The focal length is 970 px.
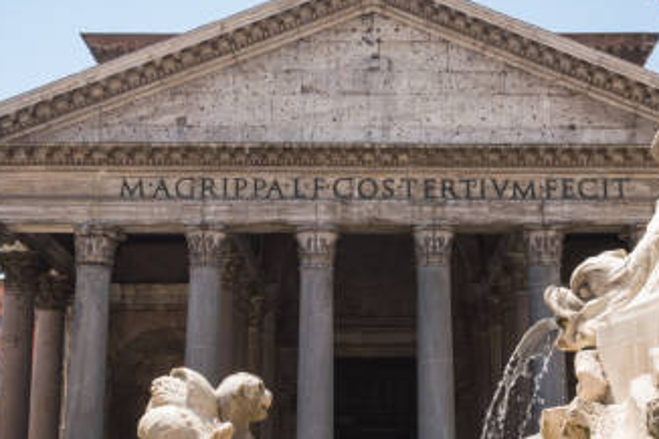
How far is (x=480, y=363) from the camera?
26704 mm

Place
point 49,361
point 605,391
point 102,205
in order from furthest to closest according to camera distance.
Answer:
1. point 49,361
2. point 102,205
3. point 605,391

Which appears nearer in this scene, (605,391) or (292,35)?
(605,391)

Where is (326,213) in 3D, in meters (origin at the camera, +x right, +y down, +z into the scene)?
(-0.06, -0.12, 20.54)

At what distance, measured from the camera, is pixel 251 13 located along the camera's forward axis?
21648 mm

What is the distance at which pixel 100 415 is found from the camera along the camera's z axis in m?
19.8

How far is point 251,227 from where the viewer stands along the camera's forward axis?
2082cm

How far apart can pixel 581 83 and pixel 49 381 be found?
1471 cm

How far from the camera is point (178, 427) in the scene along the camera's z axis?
3.52m

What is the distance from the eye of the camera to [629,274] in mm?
4995

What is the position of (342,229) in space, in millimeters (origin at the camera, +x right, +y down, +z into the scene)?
(289, 222, 20864)

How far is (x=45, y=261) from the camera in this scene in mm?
25319

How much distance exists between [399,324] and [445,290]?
7704 mm

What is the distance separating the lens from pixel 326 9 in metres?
22.1

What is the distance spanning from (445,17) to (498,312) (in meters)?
8.23

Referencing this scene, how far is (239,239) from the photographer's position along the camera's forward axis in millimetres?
23018

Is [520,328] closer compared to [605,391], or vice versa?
[605,391]

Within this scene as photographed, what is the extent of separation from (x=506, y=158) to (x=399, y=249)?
323 inches

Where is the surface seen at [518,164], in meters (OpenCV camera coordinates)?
(4.04, -1.17, 20.60)

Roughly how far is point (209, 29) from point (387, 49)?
3.96 meters

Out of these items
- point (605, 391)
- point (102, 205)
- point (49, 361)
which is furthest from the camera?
point (49, 361)

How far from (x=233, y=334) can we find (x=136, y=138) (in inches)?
217

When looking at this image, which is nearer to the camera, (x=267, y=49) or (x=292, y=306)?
(x=267, y=49)
